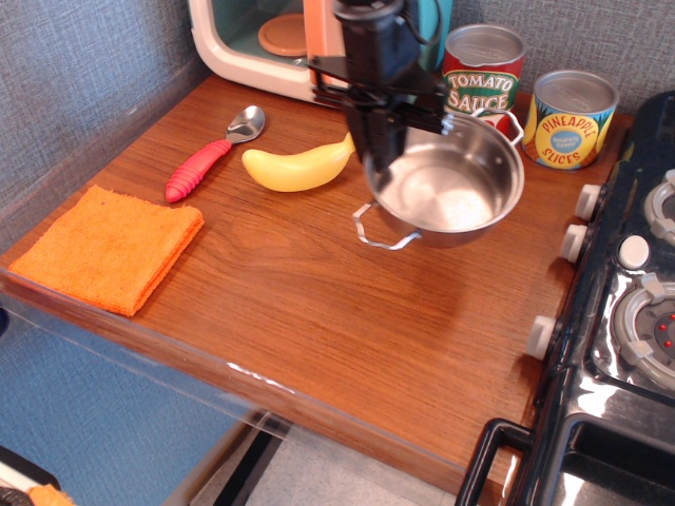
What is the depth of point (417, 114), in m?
0.39
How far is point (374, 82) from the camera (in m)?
0.38
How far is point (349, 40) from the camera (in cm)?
37.6
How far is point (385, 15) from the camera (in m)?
0.35
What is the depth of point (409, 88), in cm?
37.5
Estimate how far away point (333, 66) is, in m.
0.41
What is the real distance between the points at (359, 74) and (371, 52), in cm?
2.0
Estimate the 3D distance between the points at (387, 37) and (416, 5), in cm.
3.2
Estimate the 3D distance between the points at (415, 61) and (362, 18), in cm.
5.9
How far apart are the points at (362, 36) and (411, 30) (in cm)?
3.7
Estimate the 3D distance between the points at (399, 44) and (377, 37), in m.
0.02
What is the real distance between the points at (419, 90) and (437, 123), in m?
0.02
